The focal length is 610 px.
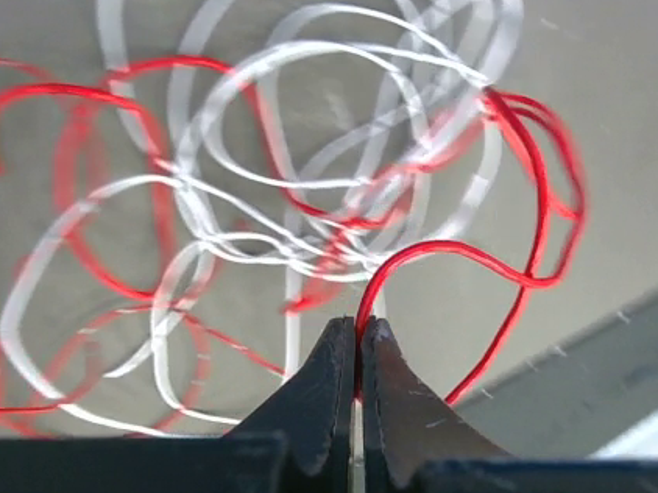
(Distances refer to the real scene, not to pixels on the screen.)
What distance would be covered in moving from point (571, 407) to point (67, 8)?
14.10 inches

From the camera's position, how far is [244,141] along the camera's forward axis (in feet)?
0.718

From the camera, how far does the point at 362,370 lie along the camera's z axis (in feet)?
0.358

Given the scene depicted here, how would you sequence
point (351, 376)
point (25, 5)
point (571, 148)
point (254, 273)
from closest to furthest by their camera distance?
point (351, 376), point (25, 5), point (254, 273), point (571, 148)

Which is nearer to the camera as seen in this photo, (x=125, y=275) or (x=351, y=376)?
(x=351, y=376)

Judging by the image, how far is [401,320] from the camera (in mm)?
290

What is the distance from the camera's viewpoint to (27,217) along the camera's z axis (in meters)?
0.197

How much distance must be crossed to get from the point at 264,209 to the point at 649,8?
20.9 centimetres

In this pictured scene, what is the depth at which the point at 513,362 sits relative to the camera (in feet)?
1.132

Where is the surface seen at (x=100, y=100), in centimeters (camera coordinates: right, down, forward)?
(-7.1, -4.5, 19.3)

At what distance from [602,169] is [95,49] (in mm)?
249

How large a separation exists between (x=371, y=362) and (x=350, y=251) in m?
0.149

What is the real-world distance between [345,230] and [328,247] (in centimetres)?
1.0

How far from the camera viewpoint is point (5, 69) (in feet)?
0.585

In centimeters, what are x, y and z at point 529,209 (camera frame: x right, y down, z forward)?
(10.0, -1.8, 30.0)

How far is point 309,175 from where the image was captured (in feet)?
0.775

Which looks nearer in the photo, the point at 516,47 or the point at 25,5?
the point at 25,5

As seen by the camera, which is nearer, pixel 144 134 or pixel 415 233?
pixel 144 134

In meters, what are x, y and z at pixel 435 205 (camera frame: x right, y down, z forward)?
(0.048, -0.018, 0.270)

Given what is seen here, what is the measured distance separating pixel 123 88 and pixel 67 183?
35mm

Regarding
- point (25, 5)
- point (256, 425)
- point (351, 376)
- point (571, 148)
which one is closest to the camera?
point (256, 425)

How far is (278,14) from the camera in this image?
0.679ft

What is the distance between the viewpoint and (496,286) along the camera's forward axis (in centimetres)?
31.1
